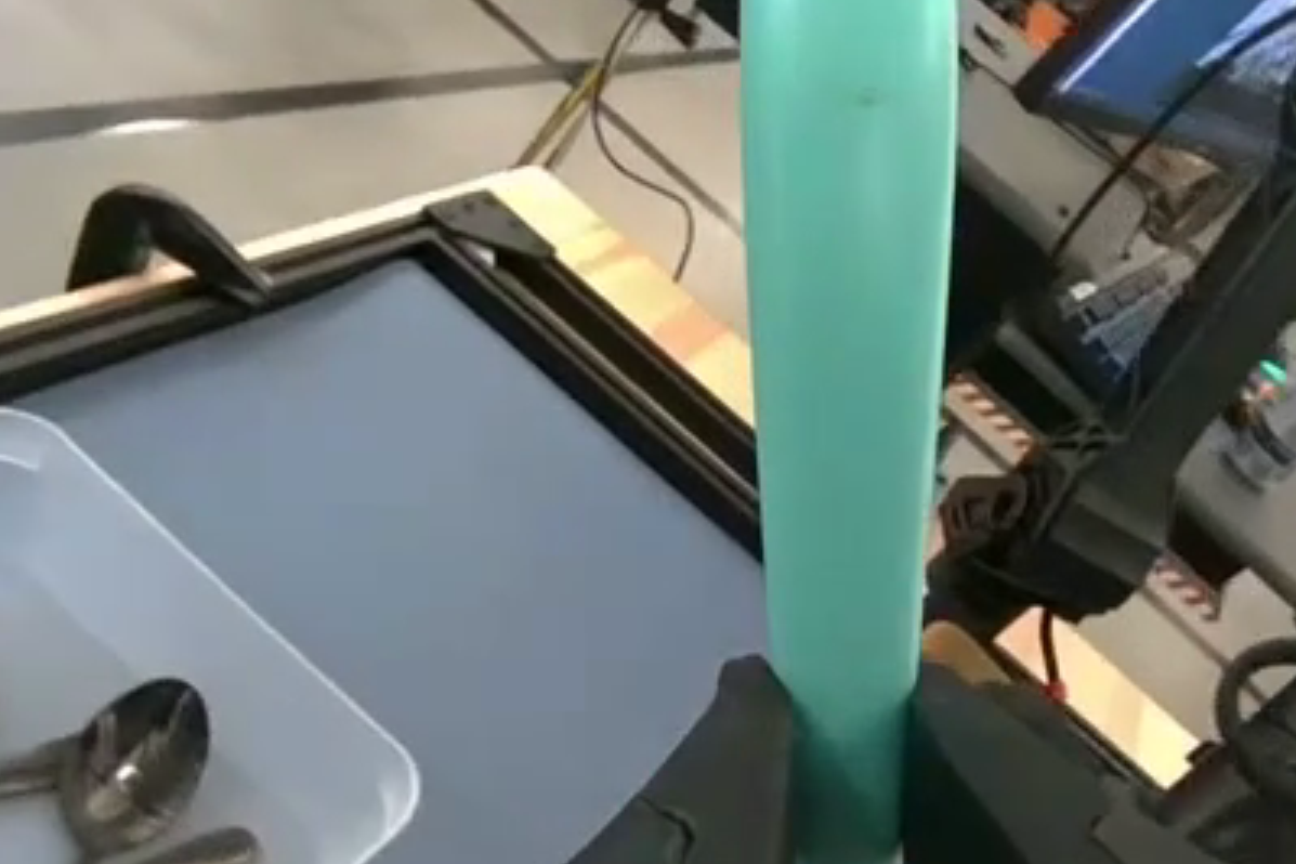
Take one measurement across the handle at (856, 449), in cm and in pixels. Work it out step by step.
True size ≈ 1.4 cm
Endpoints: (758, 449), (933, 449)
Size in pixels = 933 - 758 = 175 px
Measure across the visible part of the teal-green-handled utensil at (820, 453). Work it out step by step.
True size ≈ 1.4 cm
Endpoints: (758, 453), (933, 453)
Size in pixels = 933 - 758 = 175 px
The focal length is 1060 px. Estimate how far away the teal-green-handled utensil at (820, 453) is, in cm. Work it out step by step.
Distance = focal length × true size / size in pixels = 1060 × 1.4 / 175 = 8.5 cm
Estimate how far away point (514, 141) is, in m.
2.69
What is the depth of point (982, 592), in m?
0.57
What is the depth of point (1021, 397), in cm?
90.6
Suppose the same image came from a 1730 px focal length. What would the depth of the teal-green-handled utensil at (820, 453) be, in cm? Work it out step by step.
Distance = focal length × true size / size in pixels = 1730 × 1.4 / 175 = 13.8 cm
